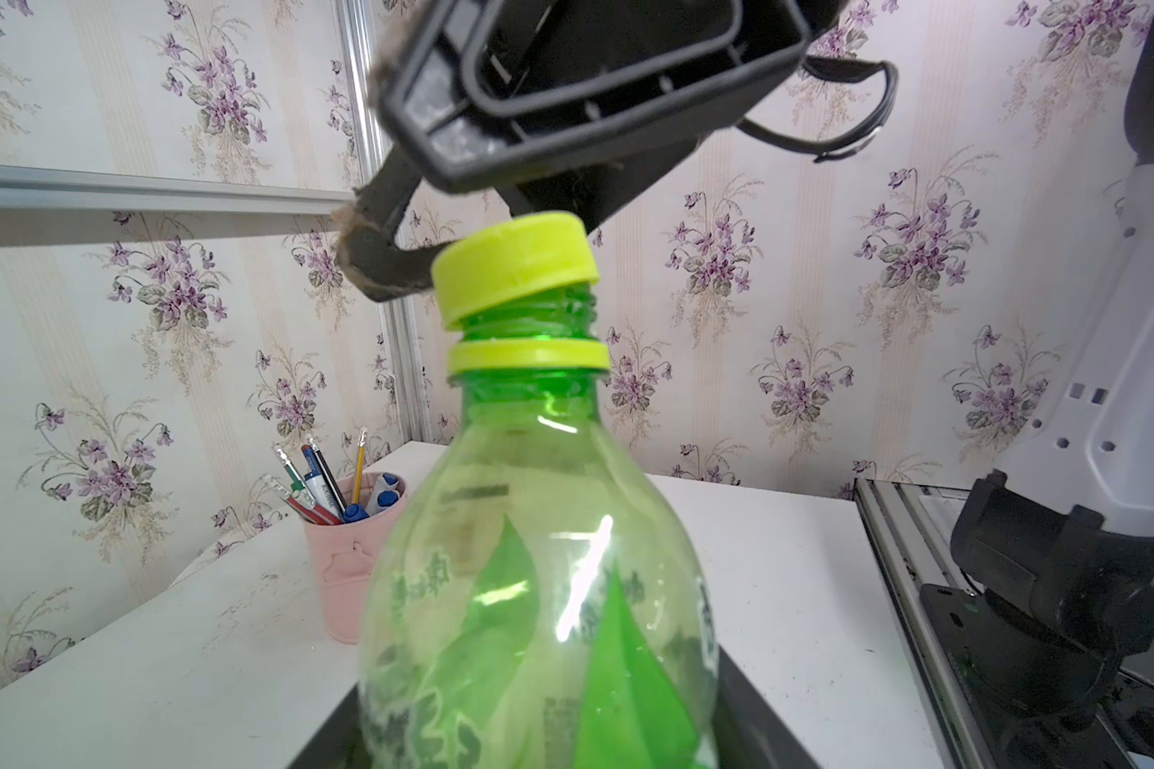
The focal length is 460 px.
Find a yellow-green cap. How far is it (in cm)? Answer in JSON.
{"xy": [531, 254], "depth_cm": 7.3}
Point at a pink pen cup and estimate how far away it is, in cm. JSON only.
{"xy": [345, 547], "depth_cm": 38.0}
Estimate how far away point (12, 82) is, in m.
0.406
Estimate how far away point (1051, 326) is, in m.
0.518
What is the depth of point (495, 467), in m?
0.073
